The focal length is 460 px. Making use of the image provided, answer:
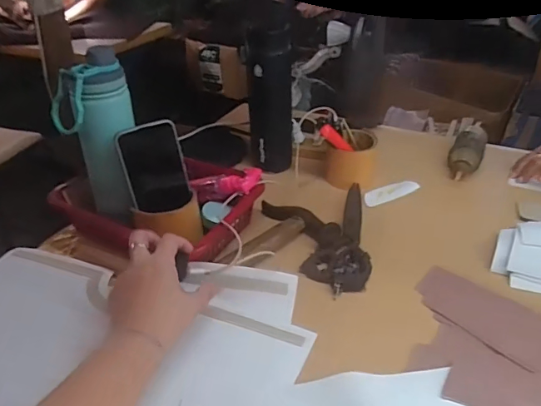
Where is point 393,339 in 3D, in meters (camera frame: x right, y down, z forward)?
(0.137, 0.152, 0.516)

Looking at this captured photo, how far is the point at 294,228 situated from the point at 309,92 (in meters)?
0.661

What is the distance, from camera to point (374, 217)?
2.250ft

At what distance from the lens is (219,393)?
46.4 centimetres

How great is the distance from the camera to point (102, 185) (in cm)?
61.3

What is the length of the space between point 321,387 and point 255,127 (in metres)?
0.430

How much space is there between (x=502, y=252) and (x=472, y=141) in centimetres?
25.1

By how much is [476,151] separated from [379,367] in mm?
432

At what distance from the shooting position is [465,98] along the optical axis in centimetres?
229.9

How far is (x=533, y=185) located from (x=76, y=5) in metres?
1.824

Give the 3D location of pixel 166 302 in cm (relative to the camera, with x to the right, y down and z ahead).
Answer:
(-10.4, 9.9, 46.0)

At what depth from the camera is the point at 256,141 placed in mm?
776

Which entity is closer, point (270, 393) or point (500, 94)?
point (270, 393)

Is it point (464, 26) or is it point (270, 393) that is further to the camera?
point (464, 26)

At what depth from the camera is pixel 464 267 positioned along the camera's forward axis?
60.0 centimetres

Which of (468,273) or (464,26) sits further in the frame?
(464,26)

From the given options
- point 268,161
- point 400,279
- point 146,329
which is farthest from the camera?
point 268,161

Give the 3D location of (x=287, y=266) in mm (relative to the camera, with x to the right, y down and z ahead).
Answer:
(22, 83, 602)

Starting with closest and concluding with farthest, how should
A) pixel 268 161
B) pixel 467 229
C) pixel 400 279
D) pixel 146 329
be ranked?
1. pixel 146 329
2. pixel 400 279
3. pixel 467 229
4. pixel 268 161

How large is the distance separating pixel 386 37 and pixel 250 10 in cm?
80.5

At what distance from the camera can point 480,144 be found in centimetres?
77.8

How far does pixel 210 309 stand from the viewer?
0.505 metres

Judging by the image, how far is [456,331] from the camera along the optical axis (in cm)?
51.4
